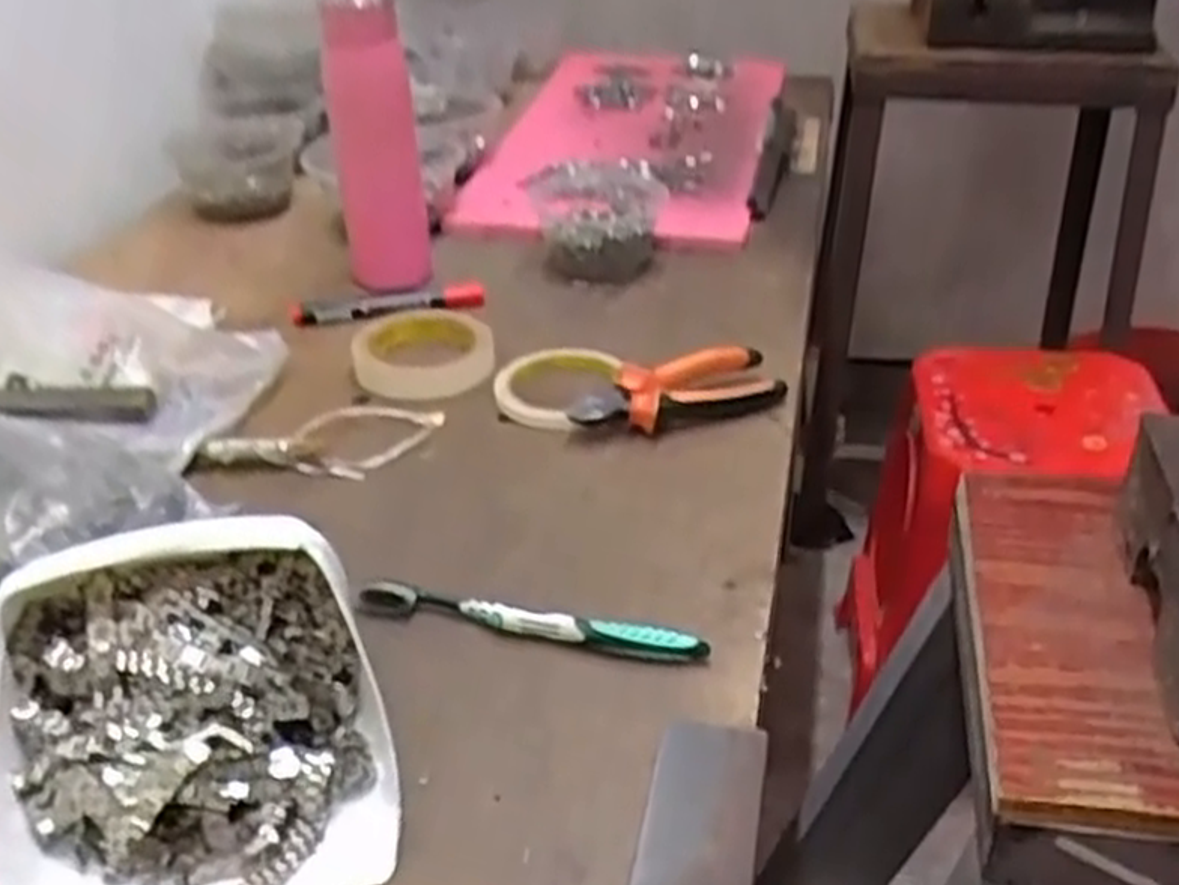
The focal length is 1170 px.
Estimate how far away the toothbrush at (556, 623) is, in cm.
60.0
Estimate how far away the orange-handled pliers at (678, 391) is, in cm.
78.7
